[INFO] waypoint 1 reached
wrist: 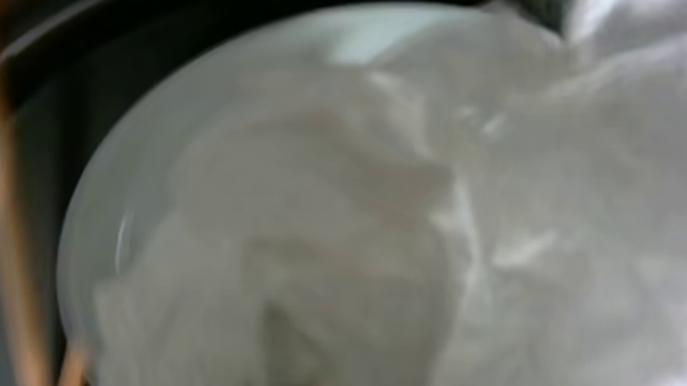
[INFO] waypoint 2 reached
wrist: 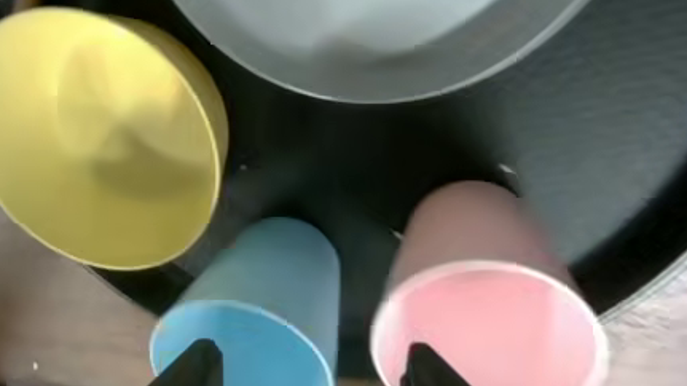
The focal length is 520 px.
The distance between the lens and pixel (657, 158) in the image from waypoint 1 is 14.2 centimetres.
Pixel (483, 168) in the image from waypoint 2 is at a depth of 24.0 centimetres.
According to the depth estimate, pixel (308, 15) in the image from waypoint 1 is 13.1 centimetres from the camera.
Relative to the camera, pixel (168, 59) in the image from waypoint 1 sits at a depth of 13.8 centimetres.
